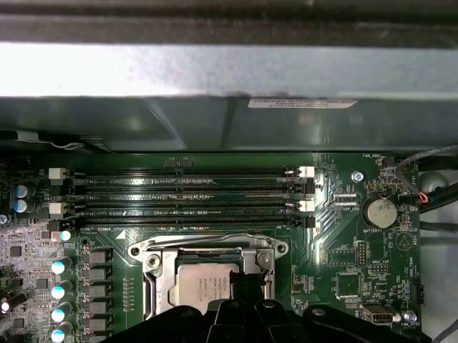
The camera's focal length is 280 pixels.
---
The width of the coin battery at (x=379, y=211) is two centimetres.
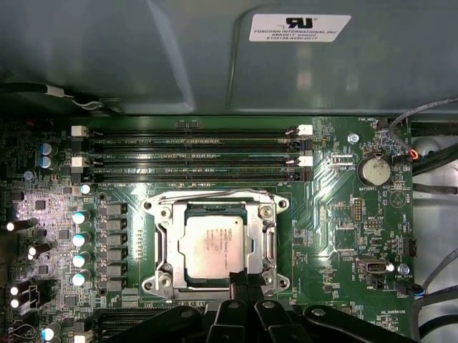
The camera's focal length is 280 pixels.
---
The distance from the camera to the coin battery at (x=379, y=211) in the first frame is eighteen centimetres.
